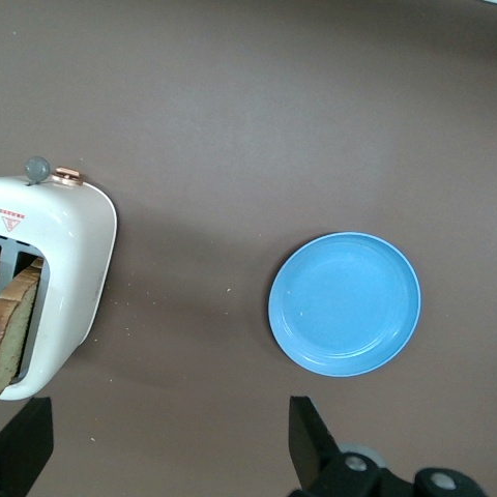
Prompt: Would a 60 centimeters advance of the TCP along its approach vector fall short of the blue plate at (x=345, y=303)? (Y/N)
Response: N

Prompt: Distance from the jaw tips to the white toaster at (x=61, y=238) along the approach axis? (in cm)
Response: Around 21.2 centimeters

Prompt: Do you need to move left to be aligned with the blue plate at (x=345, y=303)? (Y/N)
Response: N

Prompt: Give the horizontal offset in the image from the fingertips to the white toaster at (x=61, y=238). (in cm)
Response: 11.6 centimeters left

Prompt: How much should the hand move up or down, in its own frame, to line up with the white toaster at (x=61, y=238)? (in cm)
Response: 5.7 centimeters up

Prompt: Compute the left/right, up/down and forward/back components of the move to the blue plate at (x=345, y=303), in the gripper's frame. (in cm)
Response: 20.9 centimeters right, 4.0 centimeters down and 37.5 centimeters forward

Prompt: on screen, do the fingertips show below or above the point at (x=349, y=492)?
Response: Above

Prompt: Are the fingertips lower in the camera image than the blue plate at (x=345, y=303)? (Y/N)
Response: Y

